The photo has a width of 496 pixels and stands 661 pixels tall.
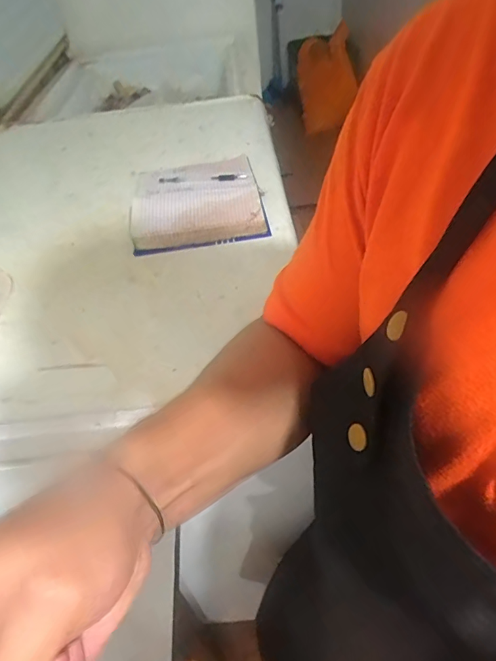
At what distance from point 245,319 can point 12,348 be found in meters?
0.301

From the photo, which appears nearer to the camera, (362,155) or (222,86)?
(362,155)

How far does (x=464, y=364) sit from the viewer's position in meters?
0.203

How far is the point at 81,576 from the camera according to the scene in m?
0.159

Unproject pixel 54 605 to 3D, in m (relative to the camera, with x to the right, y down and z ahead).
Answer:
(-0.064, 0.091, 0.150)

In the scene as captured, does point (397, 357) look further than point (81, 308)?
No

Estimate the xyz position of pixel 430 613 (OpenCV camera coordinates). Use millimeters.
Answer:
(96, 149, 237)

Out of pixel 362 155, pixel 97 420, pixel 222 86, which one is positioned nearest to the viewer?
pixel 362 155

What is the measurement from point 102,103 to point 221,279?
1.535 m

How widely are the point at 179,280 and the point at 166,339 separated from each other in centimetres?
11.8

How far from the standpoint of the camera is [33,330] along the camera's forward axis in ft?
1.950

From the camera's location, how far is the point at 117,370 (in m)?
0.529

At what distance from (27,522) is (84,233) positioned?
62.0 centimetres

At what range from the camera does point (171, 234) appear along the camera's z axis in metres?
0.697

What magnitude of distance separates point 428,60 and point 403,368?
15.0 centimetres

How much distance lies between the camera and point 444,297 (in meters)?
0.207

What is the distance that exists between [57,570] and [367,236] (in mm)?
216

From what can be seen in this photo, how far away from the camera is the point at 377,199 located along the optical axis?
0.245 meters

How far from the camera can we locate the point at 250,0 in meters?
1.744

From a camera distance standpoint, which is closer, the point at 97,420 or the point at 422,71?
the point at 422,71

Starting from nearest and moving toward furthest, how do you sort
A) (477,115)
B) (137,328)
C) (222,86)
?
(477,115), (137,328), (222,86)

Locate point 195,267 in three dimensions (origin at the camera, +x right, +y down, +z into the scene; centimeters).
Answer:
(-7.7, -9.3, 66.9)

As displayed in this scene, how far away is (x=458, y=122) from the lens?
209 millimetres
